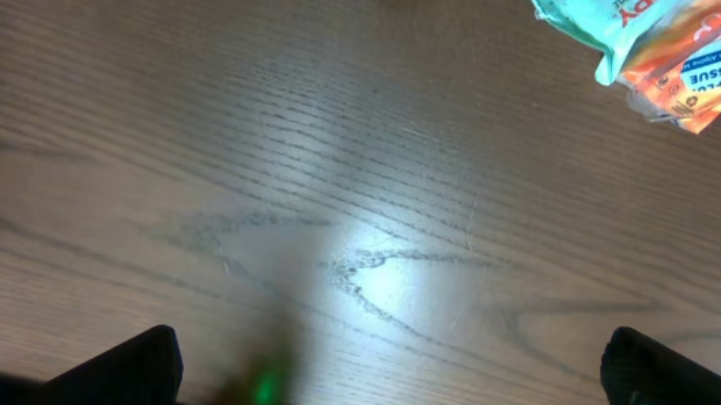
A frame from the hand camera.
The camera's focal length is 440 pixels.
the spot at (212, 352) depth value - 32.4 centimeters
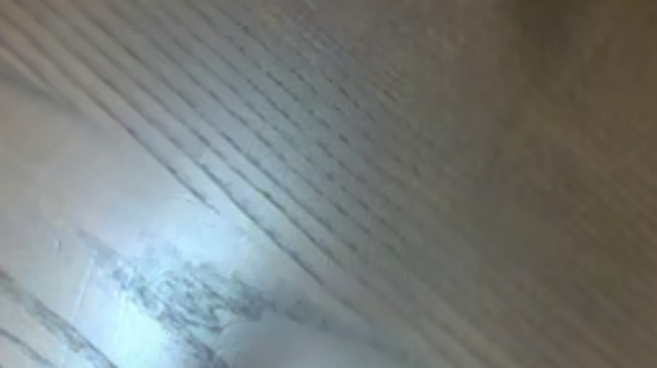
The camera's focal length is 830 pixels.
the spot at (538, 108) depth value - 27.5 centimeters
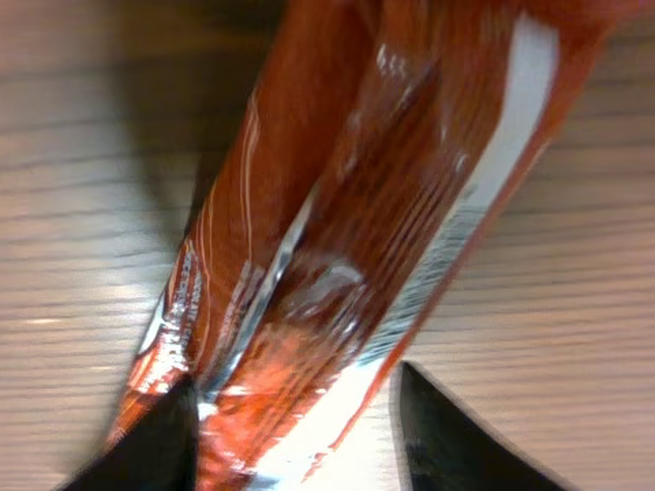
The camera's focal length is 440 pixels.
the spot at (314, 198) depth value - 7.3 centimeters
